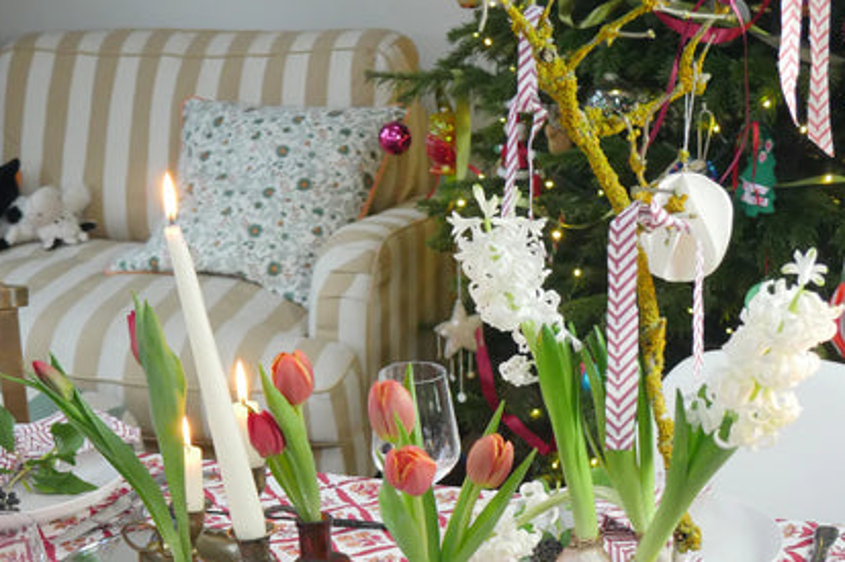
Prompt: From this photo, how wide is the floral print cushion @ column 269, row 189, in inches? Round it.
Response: Close to 15 in.

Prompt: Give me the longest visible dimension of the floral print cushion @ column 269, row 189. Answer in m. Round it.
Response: Roughly 0.56 m.

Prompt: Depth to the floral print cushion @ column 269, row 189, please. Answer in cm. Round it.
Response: Roughly 379 cm from the viewpoint.

